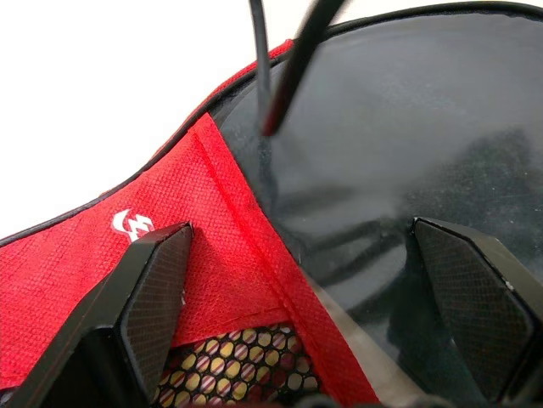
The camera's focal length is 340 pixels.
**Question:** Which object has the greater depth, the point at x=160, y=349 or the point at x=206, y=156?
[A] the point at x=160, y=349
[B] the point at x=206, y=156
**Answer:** B

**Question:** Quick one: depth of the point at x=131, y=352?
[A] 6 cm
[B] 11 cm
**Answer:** A

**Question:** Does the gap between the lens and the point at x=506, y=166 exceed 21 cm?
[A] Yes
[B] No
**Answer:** B

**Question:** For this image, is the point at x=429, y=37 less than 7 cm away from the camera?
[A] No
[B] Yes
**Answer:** A

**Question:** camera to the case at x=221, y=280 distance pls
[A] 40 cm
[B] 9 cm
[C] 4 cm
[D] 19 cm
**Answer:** B

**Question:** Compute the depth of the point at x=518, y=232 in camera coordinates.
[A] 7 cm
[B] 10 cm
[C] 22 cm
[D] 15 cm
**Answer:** B

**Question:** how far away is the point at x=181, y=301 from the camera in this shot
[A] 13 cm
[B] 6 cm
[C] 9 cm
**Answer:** C

